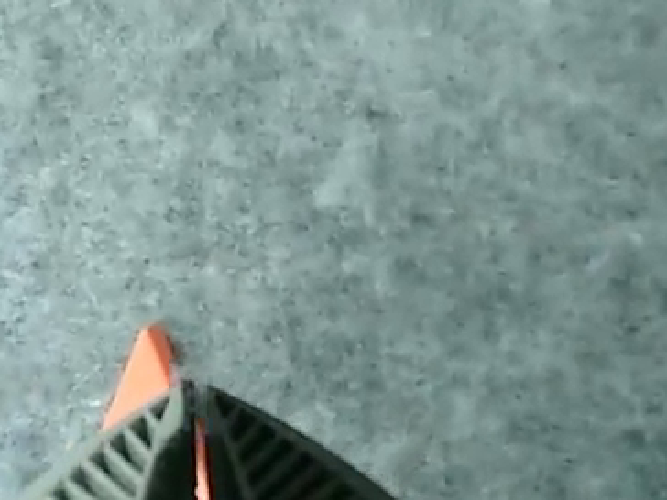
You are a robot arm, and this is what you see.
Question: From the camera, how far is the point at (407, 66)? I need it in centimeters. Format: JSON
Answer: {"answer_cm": 15.4}

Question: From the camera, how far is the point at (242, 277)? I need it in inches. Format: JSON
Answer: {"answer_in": 6.1}

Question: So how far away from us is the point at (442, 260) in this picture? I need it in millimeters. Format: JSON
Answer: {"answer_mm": 151}

